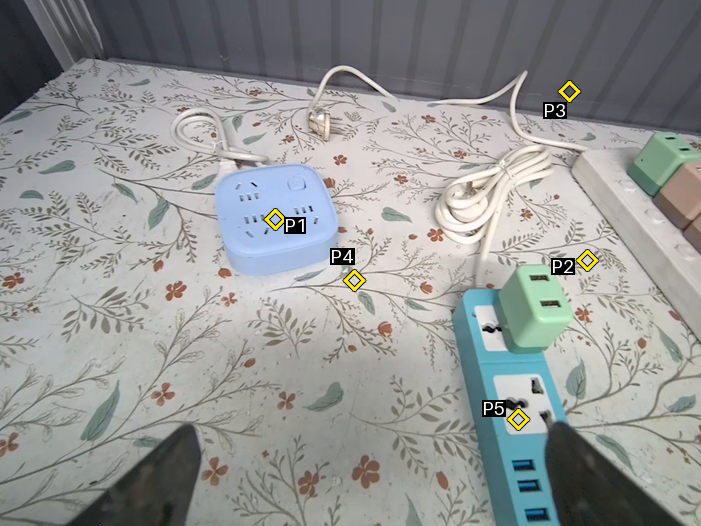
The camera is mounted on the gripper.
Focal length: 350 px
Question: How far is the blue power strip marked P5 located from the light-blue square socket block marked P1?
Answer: Looks like 226 mm.

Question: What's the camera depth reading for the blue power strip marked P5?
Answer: Somewhere near 215 mm.

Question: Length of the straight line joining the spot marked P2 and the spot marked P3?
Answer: About 297 mm apart.

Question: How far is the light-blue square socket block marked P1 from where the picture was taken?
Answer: About 299 mm from the camera.

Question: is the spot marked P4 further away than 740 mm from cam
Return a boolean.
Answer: false

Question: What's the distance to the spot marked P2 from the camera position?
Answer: Maybe 325 mm.

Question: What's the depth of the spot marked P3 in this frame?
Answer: I'd say 483 mm.

